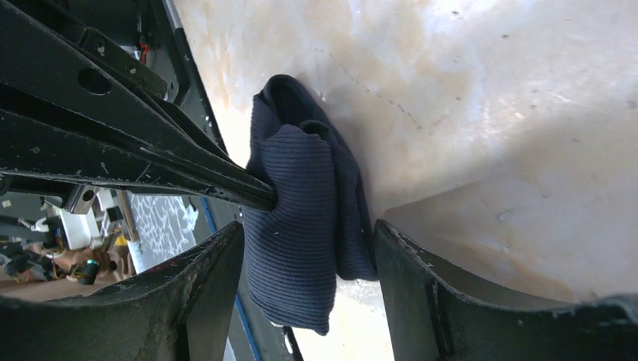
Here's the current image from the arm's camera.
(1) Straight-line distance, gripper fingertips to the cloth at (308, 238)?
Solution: Estimated at 1 centimeter.
